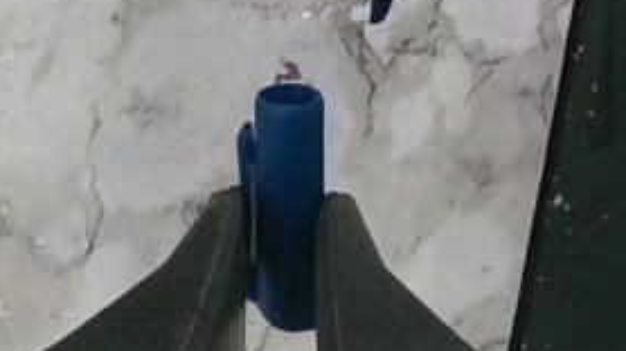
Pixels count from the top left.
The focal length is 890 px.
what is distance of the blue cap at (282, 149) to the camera Looks like 0.14 m.
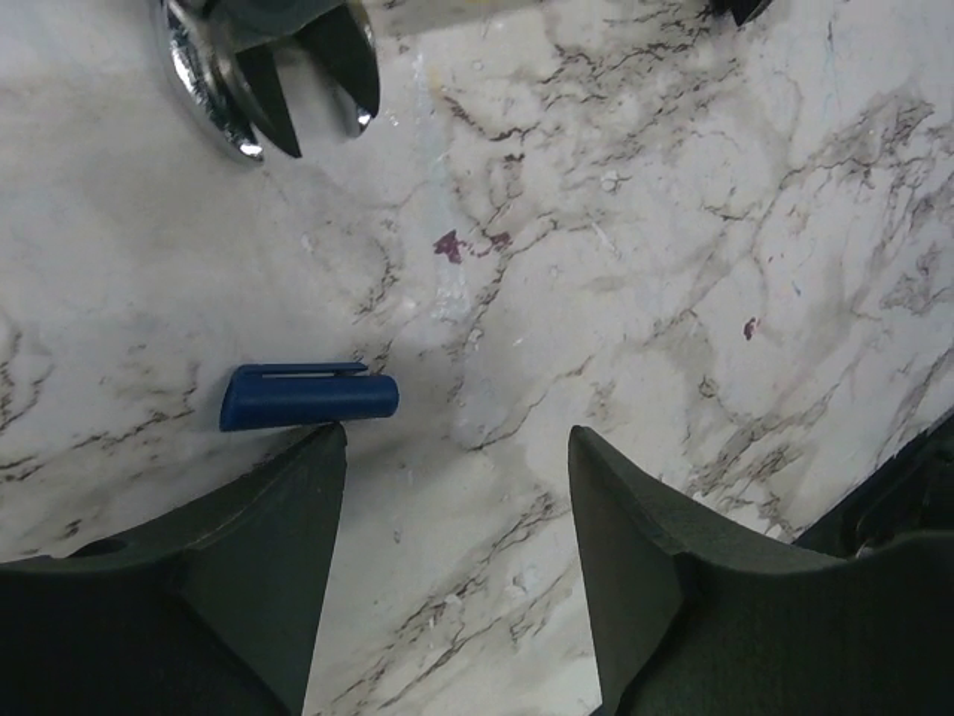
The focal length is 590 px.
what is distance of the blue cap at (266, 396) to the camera Looks like 0.13 m.
